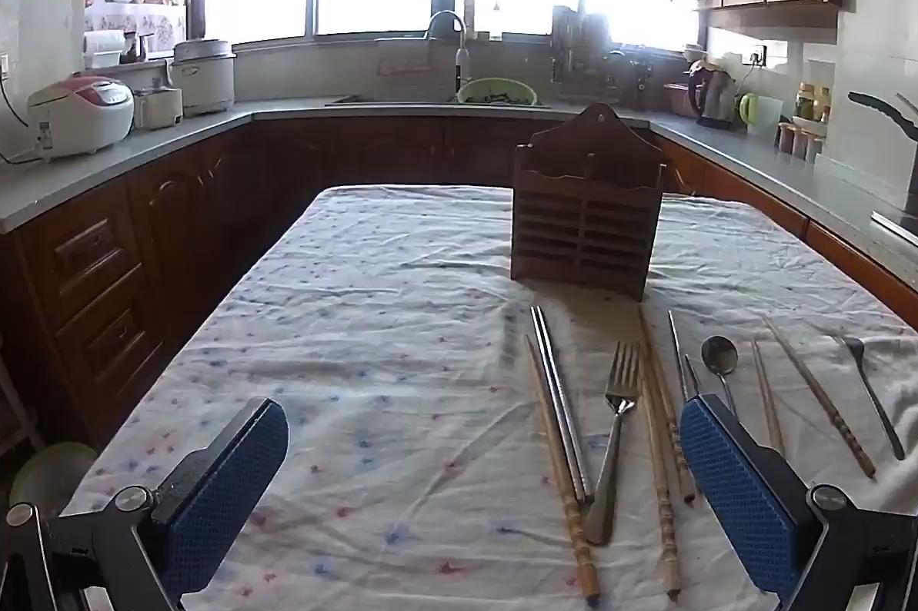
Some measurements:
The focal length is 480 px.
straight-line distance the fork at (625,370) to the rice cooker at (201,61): 181.9 cm
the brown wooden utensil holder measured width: 14.5 cm
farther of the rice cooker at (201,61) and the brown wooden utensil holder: the rice cooker
